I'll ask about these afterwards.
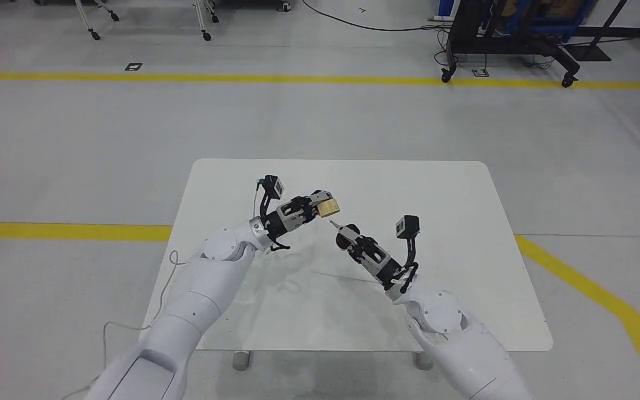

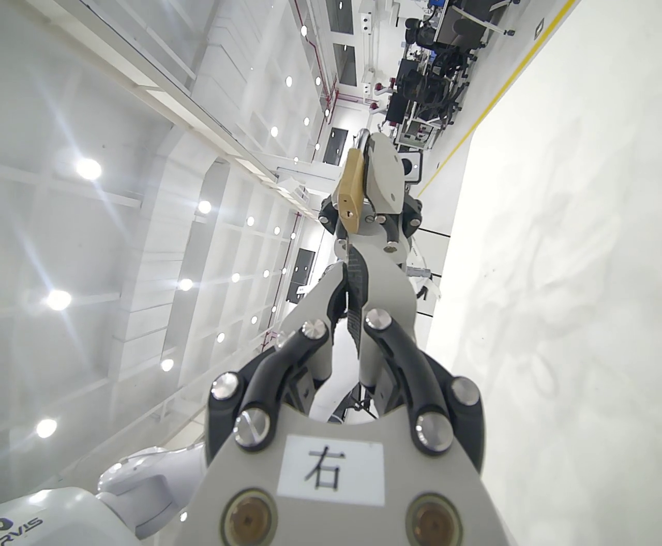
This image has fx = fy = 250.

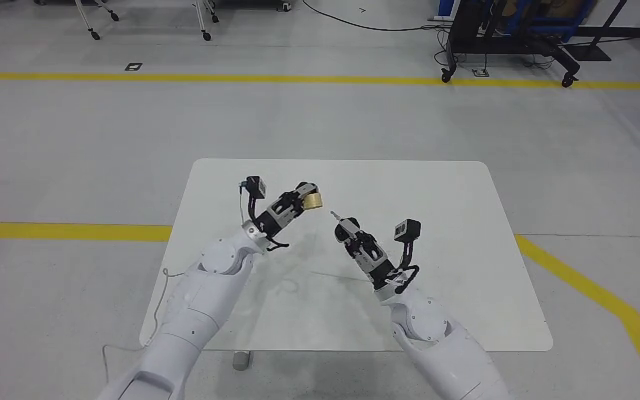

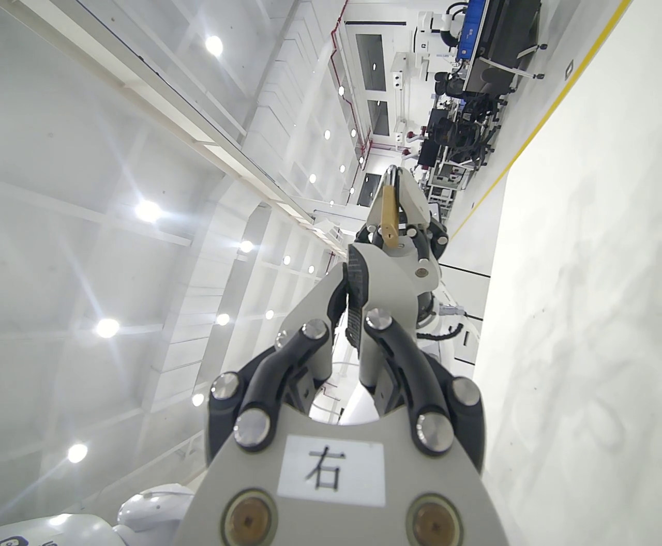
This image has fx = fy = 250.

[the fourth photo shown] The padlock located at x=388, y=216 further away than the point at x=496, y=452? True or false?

False.

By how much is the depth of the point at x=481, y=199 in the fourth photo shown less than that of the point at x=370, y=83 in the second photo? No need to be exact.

188cm.

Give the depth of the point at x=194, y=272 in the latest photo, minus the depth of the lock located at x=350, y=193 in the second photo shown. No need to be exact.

322cm.

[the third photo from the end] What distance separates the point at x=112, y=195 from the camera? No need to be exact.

Approximately 270cm.

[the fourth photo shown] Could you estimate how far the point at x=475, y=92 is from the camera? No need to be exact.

Approximately 356cm.

